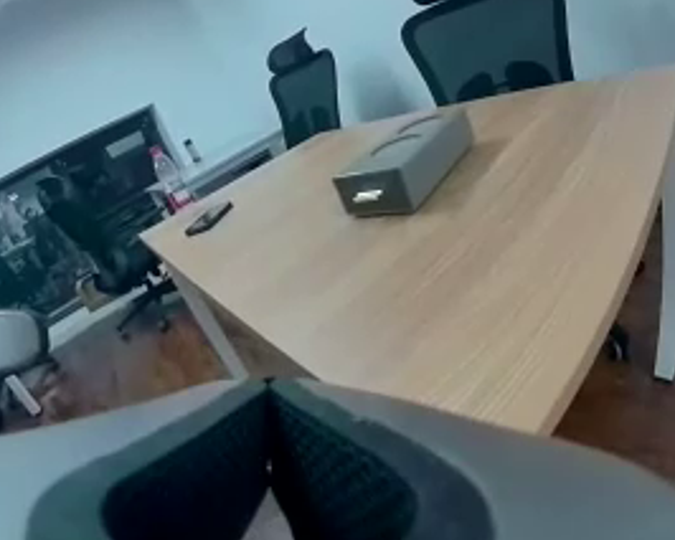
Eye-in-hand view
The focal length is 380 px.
Estimate the camera's range to point (201, 77). In inches, please. Reply in plain English.
The distance from the camera to point (201, 77) is 110 inches.
camera to point (625, 242) distance pls
In inches, please. Reply in plain English.
Point (625, 242) is at a depth of 11 inches.
How far off is point (412, 21) from whoever took this picture, in inches? Reply in plain English.
Along the camera's viewing axis, point (412, 21) is 44 inches out.
